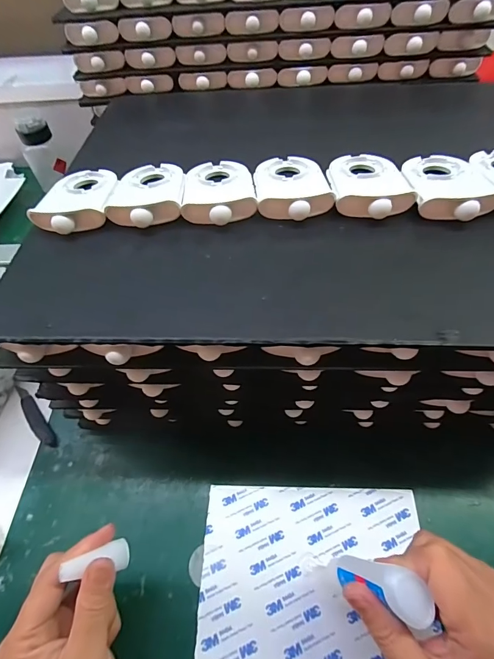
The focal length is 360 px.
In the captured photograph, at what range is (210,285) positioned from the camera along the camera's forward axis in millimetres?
242

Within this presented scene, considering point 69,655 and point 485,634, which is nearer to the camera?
point 485,634

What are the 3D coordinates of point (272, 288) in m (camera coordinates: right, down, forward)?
(0.017, -0.027, 0.237)

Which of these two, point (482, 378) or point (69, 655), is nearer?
point (69, 655)

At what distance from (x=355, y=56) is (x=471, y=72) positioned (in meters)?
0.139

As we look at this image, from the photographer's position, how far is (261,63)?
413 millimetres

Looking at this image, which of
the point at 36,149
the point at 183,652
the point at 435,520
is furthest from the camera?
the point at 36,149

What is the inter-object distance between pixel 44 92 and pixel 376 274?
617 millimetres

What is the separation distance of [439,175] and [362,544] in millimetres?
302

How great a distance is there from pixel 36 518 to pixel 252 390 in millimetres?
218

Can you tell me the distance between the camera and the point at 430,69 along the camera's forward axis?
1.365ft

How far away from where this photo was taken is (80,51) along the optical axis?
40.2 cm

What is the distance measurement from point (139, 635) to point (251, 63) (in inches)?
21.85

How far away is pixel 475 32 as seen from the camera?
0.386 meters

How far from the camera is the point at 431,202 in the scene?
0.852 feet

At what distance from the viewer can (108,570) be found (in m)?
0.219

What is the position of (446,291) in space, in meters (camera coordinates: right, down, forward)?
(0.130, -0.024, 0.234)

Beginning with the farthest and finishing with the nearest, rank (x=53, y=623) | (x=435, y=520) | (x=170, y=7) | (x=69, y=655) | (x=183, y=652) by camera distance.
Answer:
(x=170, y=7) > (x=435, y=520) > (x=183, y=652) > (x=53, y=623) > (x=69, y=655)

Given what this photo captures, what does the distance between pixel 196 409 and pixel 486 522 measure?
0.262 meters

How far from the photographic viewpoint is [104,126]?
396mm

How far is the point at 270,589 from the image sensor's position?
0.274 m

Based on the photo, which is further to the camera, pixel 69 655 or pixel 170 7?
pixel 170 7

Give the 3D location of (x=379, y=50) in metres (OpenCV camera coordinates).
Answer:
(0.147, -0.310, 0.398)
